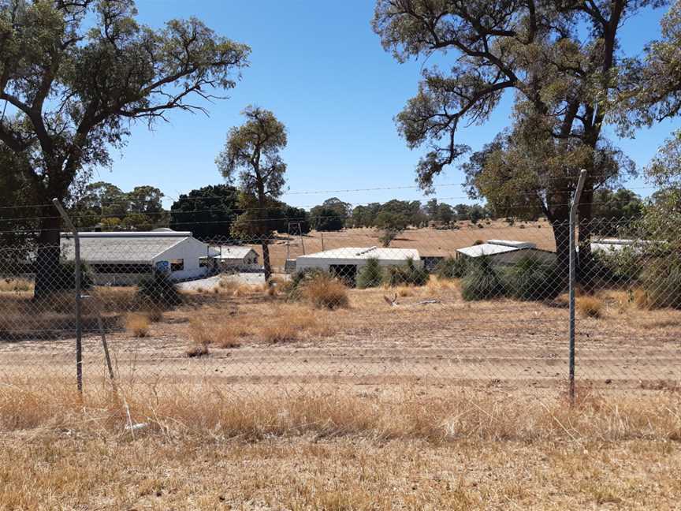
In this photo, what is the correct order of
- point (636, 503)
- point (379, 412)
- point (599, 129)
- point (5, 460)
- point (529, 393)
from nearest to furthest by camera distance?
point (636, 503), point (5, 460), point (379, 412), point (529, 393), point (599, 129)

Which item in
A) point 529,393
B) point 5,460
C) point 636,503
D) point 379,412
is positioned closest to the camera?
point 636,503

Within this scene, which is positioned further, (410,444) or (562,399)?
(562,399)

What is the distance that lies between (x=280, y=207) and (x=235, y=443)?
2693 centimetres

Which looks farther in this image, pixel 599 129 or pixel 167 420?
pixel 599 129

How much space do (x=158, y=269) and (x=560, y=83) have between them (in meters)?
16.3

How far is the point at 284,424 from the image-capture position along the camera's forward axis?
4828 mm

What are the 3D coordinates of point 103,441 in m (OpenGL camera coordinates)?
(-2.06, -1.62, -4.65)

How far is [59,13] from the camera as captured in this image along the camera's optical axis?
62.7 ft

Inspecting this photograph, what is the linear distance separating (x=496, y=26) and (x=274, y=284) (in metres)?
16.0

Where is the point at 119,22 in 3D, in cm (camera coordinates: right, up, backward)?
(-891, 938, -2150)

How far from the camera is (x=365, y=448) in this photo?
4.41 m

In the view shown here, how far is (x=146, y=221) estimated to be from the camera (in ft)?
204

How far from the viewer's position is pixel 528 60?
20453 millimetres

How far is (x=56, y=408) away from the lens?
5215 millimetres

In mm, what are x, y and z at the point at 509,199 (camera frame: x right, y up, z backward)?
(6330, 2110, -19984)

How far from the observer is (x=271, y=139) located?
34.2 metres

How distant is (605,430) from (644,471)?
73 centimetres

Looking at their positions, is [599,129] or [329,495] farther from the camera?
[599,129]

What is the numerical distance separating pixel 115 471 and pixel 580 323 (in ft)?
38.3

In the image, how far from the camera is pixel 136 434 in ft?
15.7

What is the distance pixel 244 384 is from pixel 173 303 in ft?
44.6

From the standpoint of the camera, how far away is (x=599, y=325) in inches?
498
